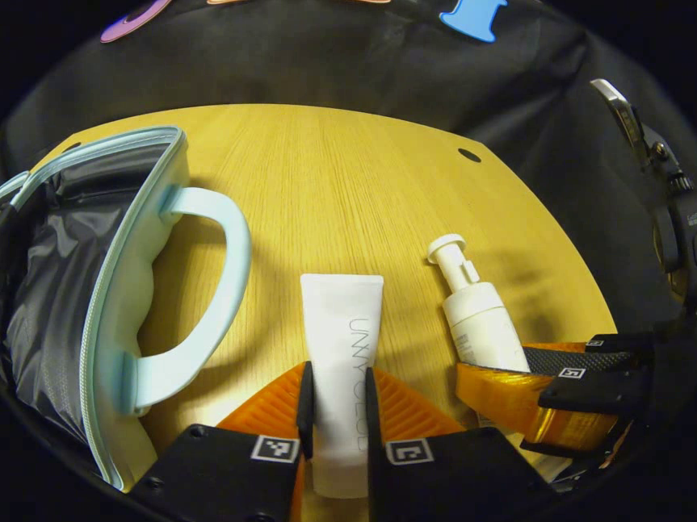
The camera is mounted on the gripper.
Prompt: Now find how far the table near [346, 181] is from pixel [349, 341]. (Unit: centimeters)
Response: About 20.6 centimeters

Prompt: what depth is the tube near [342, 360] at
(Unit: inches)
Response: About 5.3 inches

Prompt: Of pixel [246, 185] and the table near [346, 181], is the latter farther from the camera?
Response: Yes

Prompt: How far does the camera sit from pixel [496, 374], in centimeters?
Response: About 11.4 centimeters

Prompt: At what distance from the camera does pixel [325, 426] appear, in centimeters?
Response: About 10.6 centimeters

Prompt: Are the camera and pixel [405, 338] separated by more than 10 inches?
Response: No

